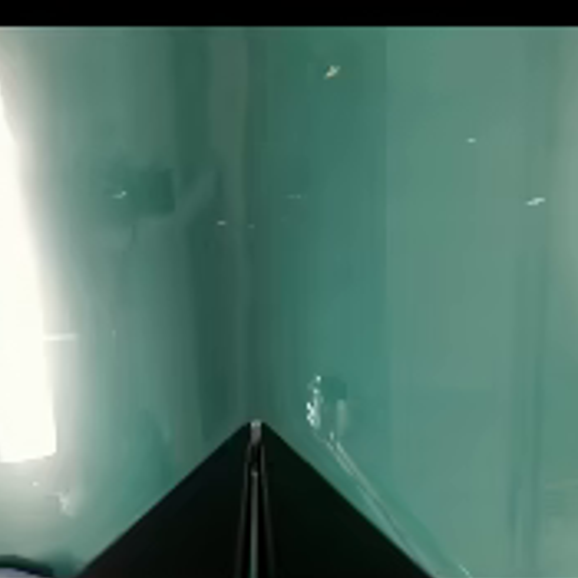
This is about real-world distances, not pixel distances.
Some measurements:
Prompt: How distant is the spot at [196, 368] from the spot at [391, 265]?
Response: Around 11.7 cm.

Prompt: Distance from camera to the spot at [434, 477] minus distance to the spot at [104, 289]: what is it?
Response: Around 6.9 cm.

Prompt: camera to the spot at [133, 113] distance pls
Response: Around 37.9 cm.

